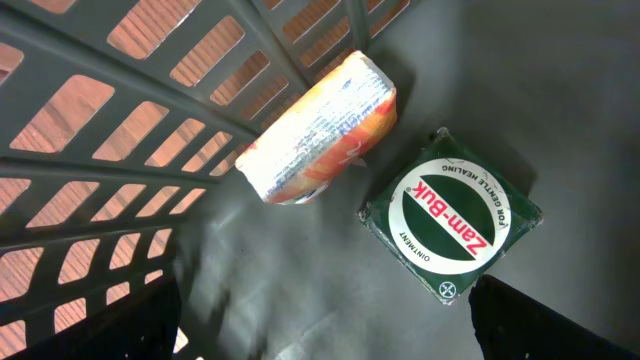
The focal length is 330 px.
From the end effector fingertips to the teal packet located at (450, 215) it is 3.5 in.
